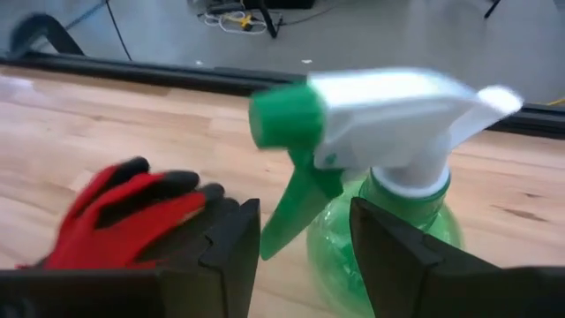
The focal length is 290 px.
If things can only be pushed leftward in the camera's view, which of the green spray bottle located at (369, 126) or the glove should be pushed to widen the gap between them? the glove
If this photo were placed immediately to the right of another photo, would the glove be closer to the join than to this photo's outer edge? yes
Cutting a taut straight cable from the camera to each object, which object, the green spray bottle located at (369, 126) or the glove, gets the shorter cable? the green spray bottle
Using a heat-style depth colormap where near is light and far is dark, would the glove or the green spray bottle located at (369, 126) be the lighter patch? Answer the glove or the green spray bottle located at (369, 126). the green spray bottle
